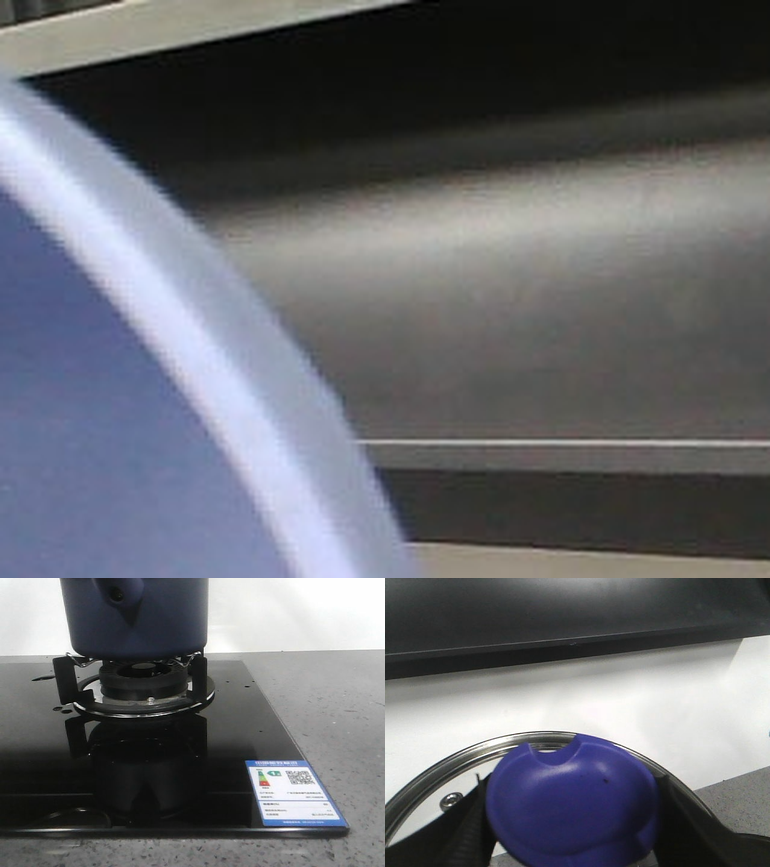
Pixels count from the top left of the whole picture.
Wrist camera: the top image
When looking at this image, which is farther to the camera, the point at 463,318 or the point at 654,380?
the point at 463,318

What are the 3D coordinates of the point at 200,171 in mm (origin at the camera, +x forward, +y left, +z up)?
(451, 57, 36)

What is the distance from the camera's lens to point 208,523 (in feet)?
0.443

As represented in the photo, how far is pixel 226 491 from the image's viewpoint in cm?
13.4

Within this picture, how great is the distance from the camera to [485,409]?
1.167ft

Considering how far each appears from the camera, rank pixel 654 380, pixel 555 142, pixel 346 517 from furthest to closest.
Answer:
pixel 555 142
pixel 654 380
pixel 346 517

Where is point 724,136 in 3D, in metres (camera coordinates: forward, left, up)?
(0.343, -0.082, 0.037)

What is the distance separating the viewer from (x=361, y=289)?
1.301 feet

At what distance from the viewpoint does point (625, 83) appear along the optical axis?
35.2 cm

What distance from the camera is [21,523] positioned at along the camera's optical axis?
142mm

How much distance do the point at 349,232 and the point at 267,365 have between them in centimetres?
30.7

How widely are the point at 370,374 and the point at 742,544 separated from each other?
0.383 feet

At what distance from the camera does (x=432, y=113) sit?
0.393 m

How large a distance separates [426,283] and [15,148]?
0.974 feet

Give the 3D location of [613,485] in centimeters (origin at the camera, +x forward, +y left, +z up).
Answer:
(32.4, -5.2, -4.5)

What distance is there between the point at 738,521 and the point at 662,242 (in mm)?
74

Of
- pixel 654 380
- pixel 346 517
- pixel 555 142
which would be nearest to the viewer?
pixel 346 517

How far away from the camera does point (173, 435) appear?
0.134 meters

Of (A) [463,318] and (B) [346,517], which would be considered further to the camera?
(A) [463,318]

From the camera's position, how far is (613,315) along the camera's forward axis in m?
0.347

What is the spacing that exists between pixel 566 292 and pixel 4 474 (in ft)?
0.764
